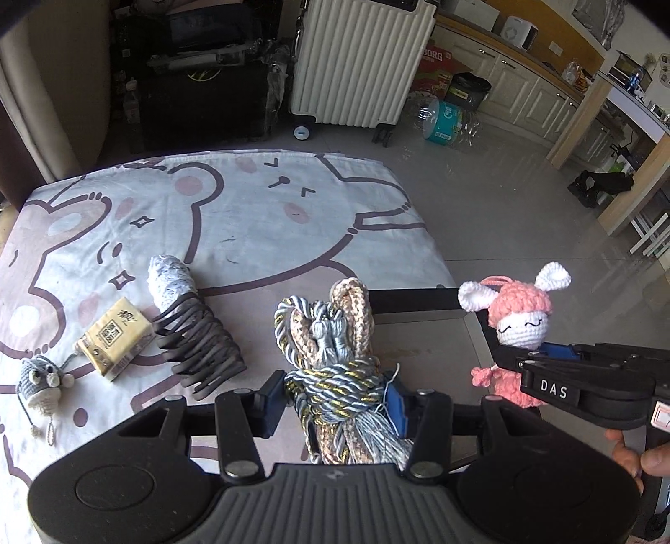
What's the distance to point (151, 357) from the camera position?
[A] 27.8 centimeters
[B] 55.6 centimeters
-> [A]
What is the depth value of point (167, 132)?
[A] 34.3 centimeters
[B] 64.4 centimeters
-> [B]
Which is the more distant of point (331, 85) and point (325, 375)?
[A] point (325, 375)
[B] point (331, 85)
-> [B]
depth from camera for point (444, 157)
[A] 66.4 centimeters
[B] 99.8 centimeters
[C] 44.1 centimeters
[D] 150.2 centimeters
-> [B]
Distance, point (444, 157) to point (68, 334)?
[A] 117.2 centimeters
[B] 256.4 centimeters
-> [A]
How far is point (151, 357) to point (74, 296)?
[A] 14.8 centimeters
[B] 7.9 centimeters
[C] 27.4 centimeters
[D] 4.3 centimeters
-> [A]
